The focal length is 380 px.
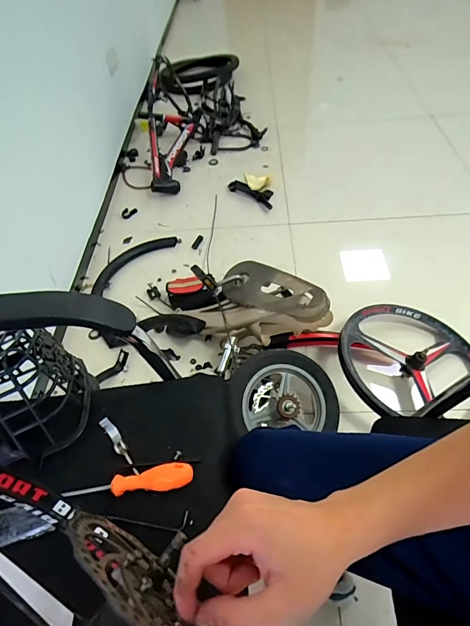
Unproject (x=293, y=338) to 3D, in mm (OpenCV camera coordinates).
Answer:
(169, 75, 1088)

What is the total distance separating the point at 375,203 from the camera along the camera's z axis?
158.2 cm

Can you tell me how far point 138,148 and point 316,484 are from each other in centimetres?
194.3

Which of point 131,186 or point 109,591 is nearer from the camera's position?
point 109,591

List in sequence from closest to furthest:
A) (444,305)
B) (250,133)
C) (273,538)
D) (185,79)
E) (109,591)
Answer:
(109,591) < (273,538) < (444,305) < (250,133) < (185,79)

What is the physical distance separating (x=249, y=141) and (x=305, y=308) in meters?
1.226

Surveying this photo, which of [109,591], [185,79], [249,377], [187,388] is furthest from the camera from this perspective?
[185,79]

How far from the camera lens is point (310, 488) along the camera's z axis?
16.65 inches

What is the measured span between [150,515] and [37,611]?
24.0 cm

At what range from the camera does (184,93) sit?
1.936 m

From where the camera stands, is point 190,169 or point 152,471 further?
point 190,169

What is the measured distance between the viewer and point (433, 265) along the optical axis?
1575mm

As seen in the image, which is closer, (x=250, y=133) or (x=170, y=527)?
(x=170, y=527)

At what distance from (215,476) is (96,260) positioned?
1.177 metres

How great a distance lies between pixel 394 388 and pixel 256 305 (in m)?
0.458

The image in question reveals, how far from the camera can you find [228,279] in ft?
3.649

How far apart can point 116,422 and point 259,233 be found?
106.5 centimetres

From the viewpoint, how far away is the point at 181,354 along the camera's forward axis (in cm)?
117.9

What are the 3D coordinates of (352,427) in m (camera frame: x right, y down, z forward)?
(0.311, 0.302, 0.990)

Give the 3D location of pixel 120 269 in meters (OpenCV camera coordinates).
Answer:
(-0.419, -0.159, 1.380)

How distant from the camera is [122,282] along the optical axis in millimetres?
1336

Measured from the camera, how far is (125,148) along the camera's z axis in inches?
76.64

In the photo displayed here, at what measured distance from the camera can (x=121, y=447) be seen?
525 millimetres
